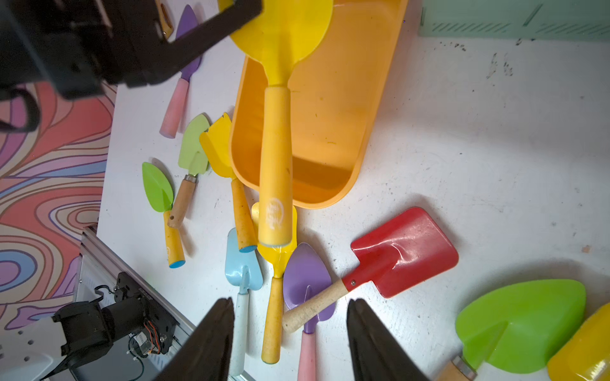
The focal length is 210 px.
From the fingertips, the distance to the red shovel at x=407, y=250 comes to 0.18 m.
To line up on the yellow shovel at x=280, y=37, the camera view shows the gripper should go up.
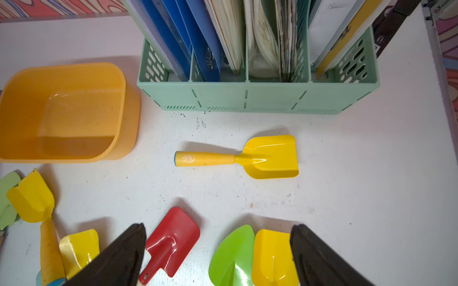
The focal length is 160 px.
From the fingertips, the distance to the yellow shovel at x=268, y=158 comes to 0.20 m.
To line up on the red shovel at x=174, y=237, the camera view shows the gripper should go down.
